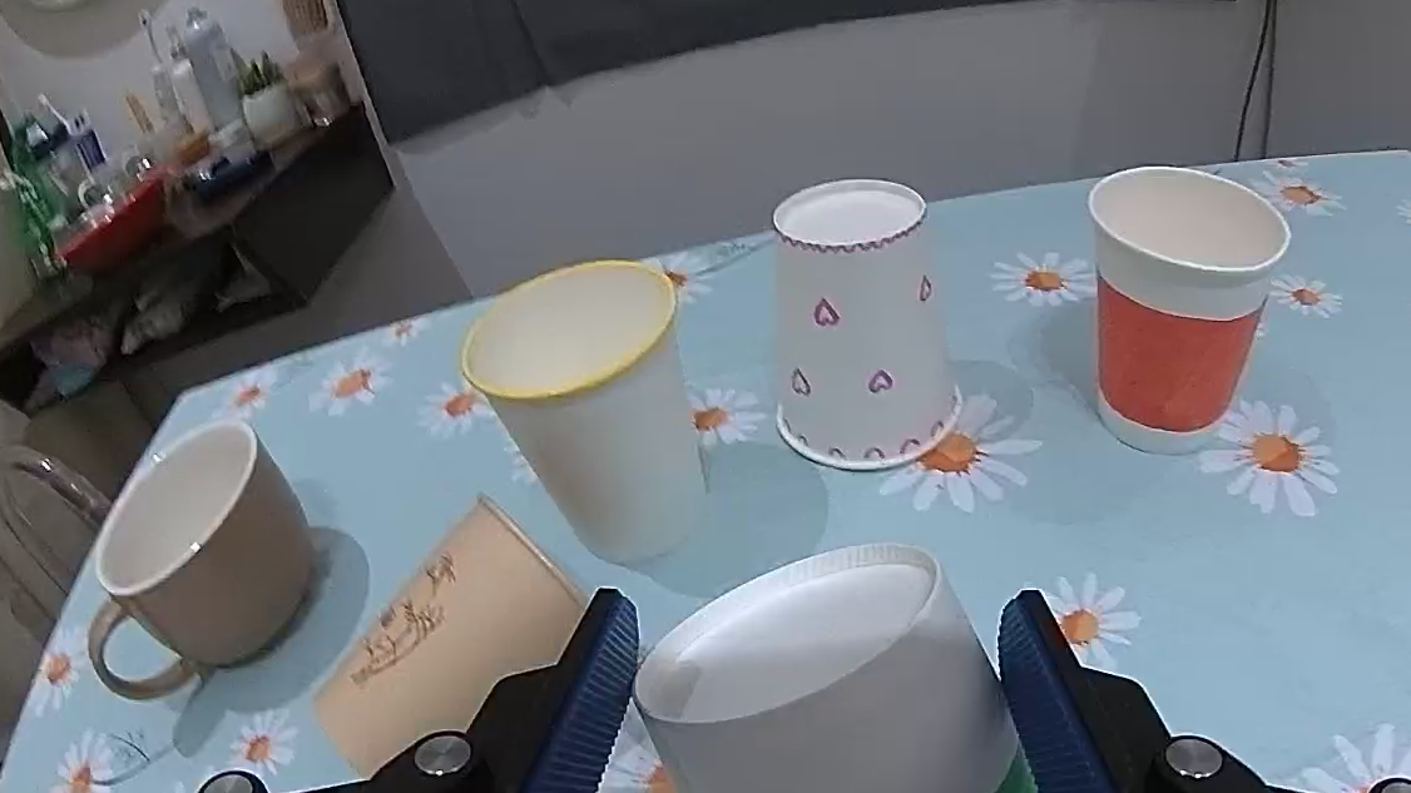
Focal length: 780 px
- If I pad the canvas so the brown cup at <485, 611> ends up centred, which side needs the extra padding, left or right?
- left
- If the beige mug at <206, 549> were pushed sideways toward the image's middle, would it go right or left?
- right
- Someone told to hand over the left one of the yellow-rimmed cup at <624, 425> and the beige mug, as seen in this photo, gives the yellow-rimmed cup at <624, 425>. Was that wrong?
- yes
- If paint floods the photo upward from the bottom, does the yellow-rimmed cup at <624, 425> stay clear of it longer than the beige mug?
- yes
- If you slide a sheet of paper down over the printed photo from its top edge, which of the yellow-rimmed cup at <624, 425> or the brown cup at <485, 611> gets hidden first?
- the yellow-rimmed cup
